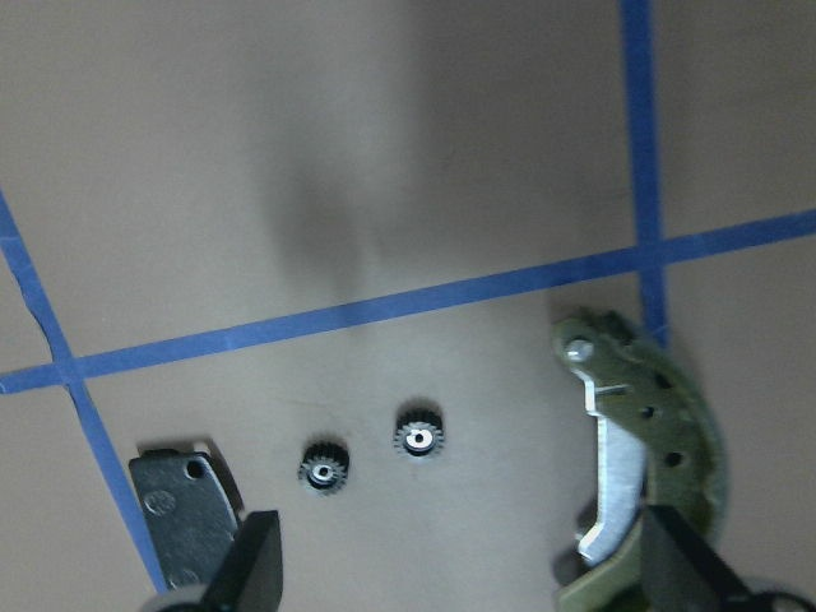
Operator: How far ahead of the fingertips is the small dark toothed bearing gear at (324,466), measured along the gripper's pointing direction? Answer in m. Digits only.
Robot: 0.088
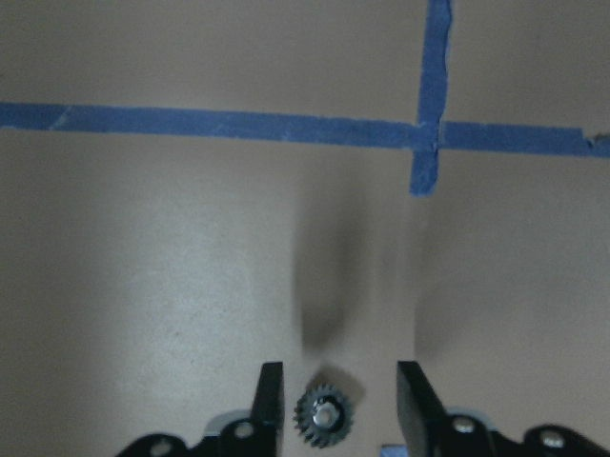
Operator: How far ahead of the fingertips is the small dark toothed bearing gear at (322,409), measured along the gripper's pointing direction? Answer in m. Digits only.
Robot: 0.017
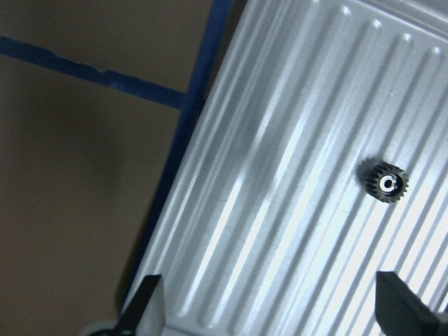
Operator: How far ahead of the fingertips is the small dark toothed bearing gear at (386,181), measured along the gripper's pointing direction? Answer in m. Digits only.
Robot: 0.042
